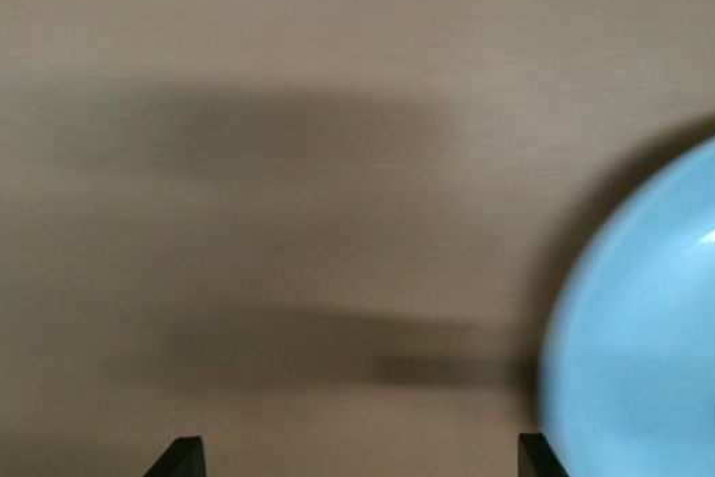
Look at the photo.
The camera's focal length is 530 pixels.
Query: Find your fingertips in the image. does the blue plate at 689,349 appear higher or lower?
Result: In the image, the blue plate at 689,349 appears higher than the fingertips.
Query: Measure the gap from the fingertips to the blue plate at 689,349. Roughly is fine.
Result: I'd put it at 0.13 metres.
